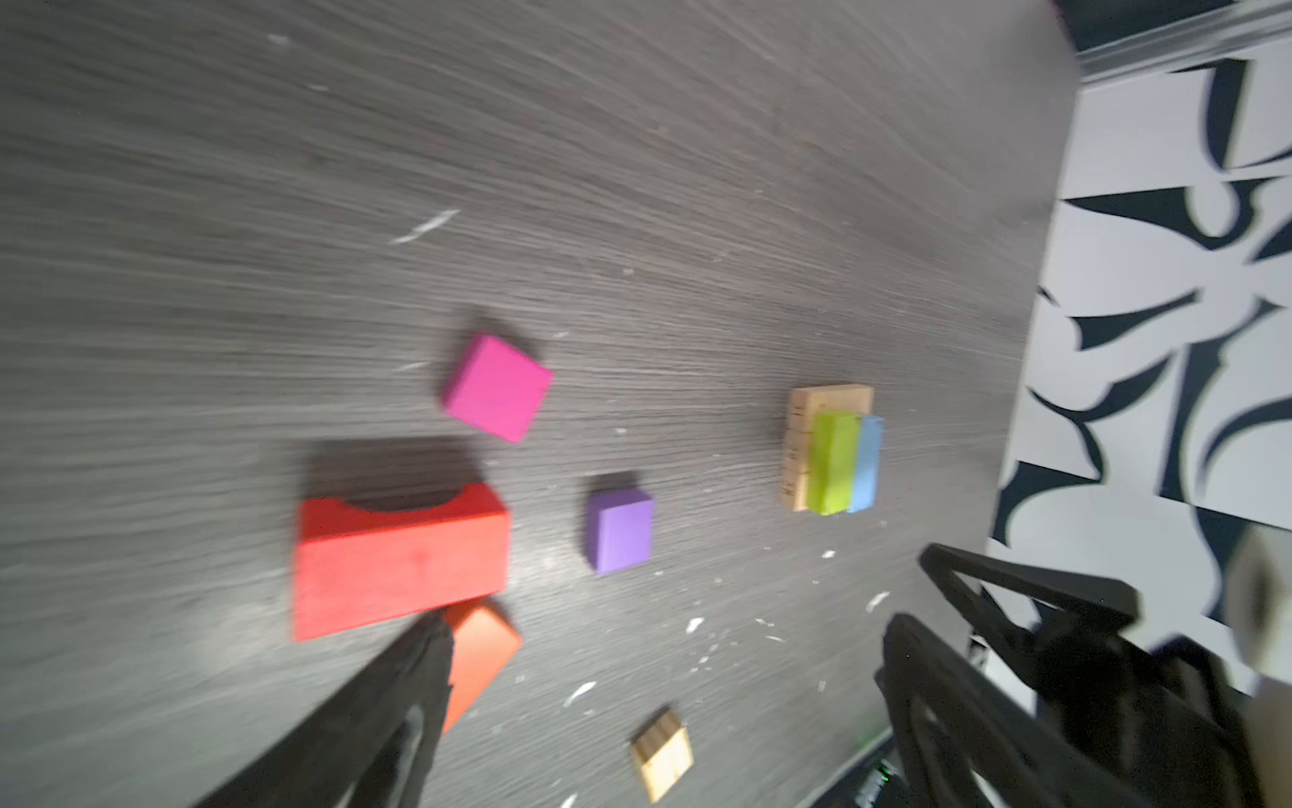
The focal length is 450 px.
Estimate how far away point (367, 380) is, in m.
0.153
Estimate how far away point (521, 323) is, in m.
0.181
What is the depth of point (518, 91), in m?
0.167
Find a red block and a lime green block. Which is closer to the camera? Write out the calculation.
Red block: at (379, 565), depth ≈ 13.8 cm
Lime green block: at (836, 427), depth ≈ 27.9 cm
Depths: 13.8 < 27.9
Closer: red block
